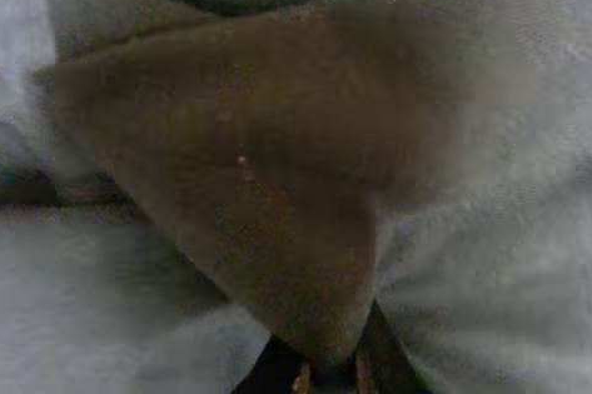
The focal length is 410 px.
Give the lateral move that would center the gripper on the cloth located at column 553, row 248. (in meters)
right 0.067m

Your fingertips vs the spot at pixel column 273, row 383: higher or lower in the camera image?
higher

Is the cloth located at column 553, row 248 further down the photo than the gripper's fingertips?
no

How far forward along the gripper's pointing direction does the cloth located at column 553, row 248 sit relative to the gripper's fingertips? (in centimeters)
about 3.0cm

